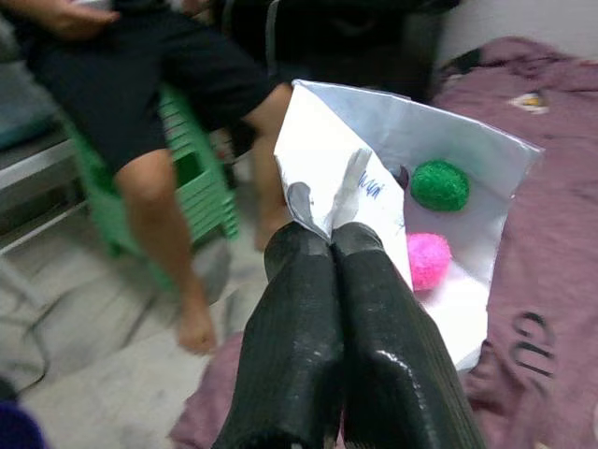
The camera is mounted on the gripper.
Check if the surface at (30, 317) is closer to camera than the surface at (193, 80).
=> no
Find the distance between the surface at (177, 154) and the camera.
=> Roughly 94.5 centimetres from the viewpoint.
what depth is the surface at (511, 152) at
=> 13.0 centimetres from the camera.
